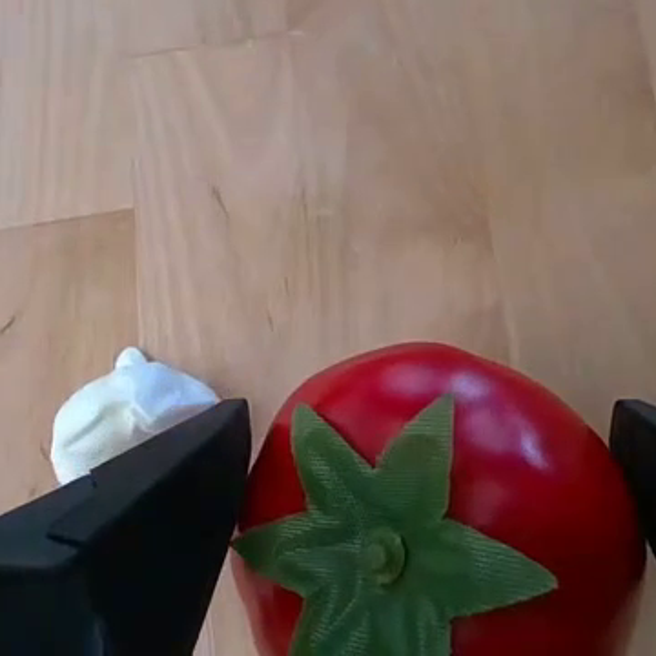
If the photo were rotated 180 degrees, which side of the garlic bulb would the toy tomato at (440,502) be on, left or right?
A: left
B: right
A
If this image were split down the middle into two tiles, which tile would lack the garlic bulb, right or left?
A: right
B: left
A
